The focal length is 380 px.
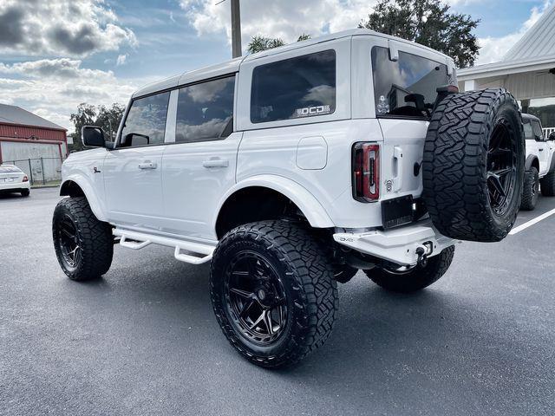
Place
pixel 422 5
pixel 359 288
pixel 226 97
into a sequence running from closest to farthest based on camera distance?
pixel 226 97, pixel 359 288, pixel 422 5

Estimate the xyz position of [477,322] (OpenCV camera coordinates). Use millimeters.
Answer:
(1604, 922, 3088)

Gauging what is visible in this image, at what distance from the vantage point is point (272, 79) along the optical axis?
2625mm

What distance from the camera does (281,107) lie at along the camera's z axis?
2557mm

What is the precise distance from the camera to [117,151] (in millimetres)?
3785

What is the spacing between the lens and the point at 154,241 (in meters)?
3.52

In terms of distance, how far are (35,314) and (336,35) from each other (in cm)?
344

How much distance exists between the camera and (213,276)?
2672mm

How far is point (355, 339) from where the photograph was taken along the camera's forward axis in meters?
2.87

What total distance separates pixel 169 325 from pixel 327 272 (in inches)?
62.1

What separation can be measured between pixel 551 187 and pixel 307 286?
10.6m

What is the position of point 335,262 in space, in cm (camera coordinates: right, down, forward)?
(41, 38, 271)

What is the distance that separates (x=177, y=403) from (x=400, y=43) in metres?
2.62

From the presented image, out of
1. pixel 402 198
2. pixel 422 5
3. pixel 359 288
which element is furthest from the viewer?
pixel 422 5

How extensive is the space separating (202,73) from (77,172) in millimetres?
2070

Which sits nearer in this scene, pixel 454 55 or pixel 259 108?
pixel 259 108

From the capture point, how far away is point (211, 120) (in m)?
3.03

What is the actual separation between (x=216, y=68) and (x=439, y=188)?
6.27 ft

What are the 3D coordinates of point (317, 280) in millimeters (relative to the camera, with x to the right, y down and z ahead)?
(235, 422, 2242)

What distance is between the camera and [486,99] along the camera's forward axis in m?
2.22

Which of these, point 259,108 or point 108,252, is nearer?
point 259,108

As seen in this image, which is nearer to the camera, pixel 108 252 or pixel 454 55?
pixel 108 252

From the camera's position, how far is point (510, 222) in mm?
2463
